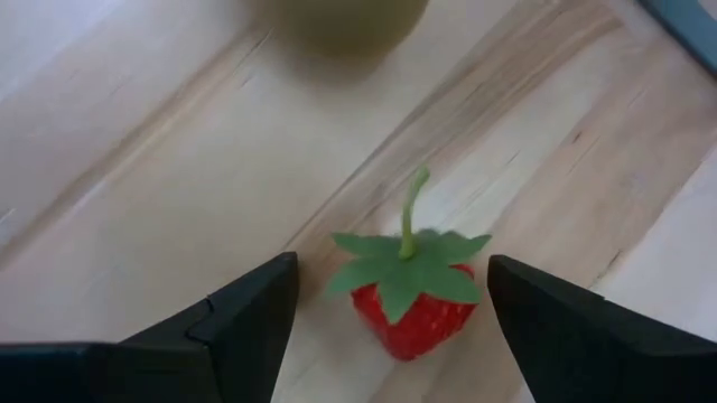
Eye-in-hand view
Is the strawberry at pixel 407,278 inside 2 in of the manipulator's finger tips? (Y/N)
Y
